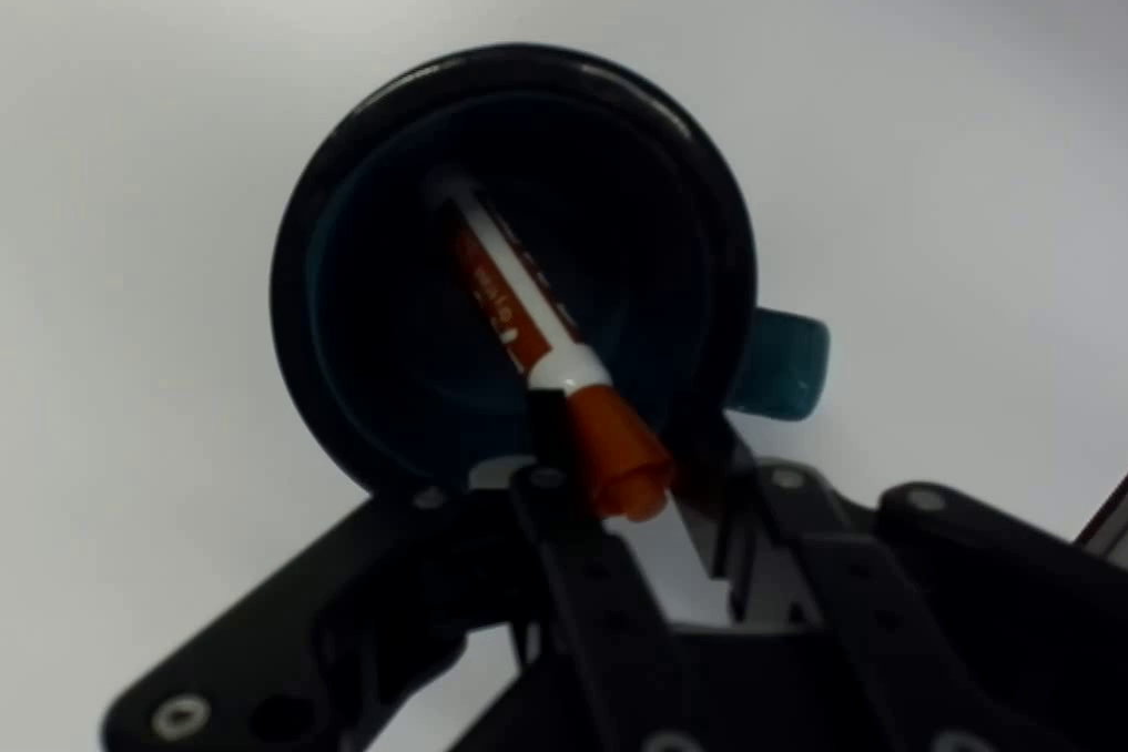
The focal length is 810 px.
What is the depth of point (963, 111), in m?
0.25
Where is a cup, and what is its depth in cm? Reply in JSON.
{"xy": [290, 275], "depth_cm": 16.2}
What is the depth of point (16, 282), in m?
0.26
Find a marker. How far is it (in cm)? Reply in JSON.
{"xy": [517, 281], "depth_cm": 18.9}
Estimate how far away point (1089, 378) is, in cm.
26.2
